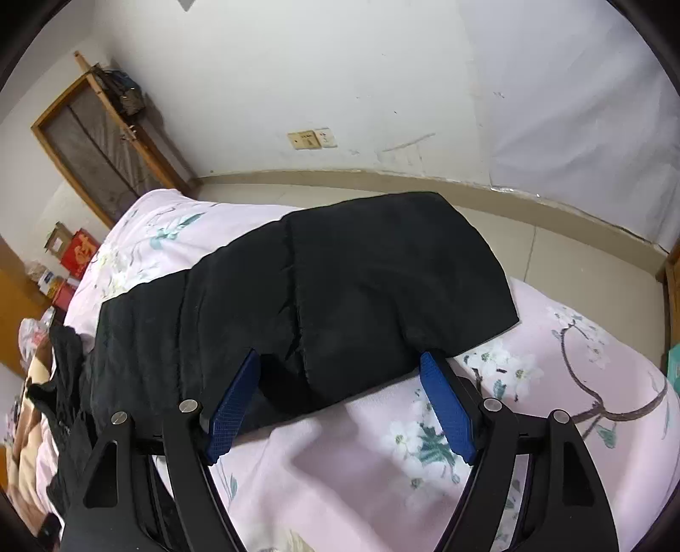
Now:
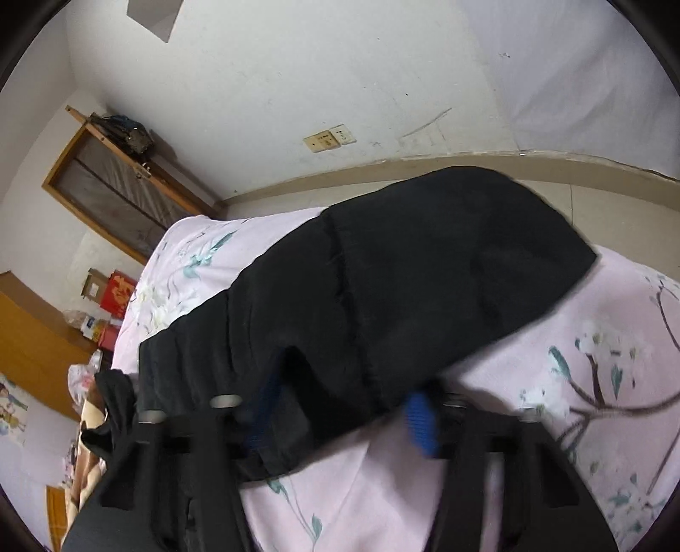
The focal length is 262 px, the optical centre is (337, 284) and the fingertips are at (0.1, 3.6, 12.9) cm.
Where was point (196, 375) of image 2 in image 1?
[145, 345]
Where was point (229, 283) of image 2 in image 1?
[190, 264]
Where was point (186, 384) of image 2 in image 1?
[136, 352]
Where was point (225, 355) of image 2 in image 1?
[173, 332]
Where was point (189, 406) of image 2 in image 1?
[135, 373]
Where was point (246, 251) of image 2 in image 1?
[210, 234]
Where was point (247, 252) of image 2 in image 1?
[212, 236]
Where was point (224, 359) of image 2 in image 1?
[172, 335]
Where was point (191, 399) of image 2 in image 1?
[137, 366]
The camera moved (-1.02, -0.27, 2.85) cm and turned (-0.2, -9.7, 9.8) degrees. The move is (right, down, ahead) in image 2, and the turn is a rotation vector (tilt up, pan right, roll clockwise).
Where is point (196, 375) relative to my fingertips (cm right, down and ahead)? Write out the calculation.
Same point in image 1: (145, 345)
Lens distortion: too large to triangulate
Depth: about 15.1 cm
Right of the camera: about -9.6 cm
Down from the camera: about 6.2 cm
From the fingertips = (right, down, depth) - fingertips = (-9.6, 6.2, 15.1) - (0.1, 3.6, 12.9) = (-9.7, 2.6, 2.2) cm
Would closing now pinch that exact spot? no
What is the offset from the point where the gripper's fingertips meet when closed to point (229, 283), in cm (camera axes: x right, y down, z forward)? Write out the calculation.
Same point in image 1: (190, 264)
Lens distortion: too large to triangulate
Depth: about 23.5 cm
Right of the camera: about -10.4 cm
Down from the camera: about -0.1 cm
From the fingertips = (right, down, depth) - fingertips = (-10.4, -0.1, 23.5) - (0.1, 3.6, 12.9) = (-10.5, -3.7, 10.6) cm
Would closing now pinch that exact spot? no
